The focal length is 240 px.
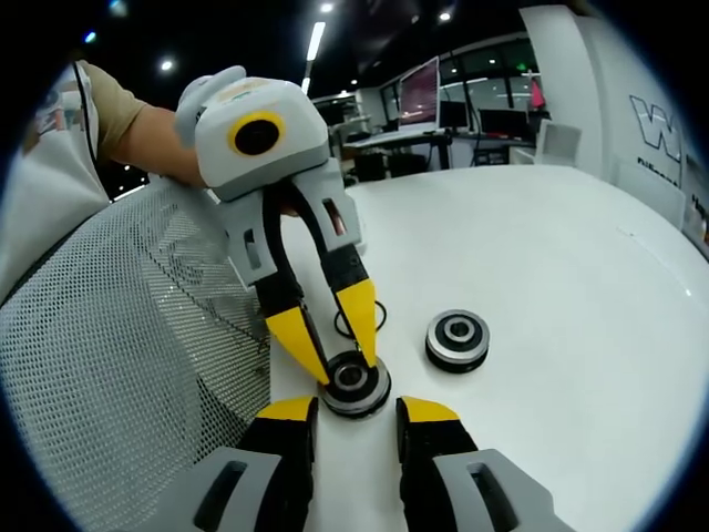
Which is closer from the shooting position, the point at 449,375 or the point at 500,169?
the point at 449,375

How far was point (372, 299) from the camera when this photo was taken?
12.4cm

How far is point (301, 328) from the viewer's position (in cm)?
11.9

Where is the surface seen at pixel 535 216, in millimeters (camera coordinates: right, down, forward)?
(277, -100, 277)

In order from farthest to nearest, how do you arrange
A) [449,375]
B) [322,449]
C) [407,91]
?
[407,91], [449,375], [322,449]

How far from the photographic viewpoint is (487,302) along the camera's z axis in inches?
6.84

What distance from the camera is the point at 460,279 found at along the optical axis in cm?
20.3

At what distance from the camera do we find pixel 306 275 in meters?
0.260

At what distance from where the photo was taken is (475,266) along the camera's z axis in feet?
0.698

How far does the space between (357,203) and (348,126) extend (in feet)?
11.221

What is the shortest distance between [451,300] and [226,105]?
0.677 ft

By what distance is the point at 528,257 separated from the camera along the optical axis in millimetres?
207

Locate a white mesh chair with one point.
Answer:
(122, 334)

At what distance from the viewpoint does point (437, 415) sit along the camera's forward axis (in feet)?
0.248

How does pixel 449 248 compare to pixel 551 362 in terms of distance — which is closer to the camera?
pixel 551 362

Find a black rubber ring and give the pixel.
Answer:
(384, 316)

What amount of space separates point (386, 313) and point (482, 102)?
12.658ft

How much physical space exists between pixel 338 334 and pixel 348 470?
0.105 metres

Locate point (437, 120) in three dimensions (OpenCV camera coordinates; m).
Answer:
(0.215, -0.434, 0.498)
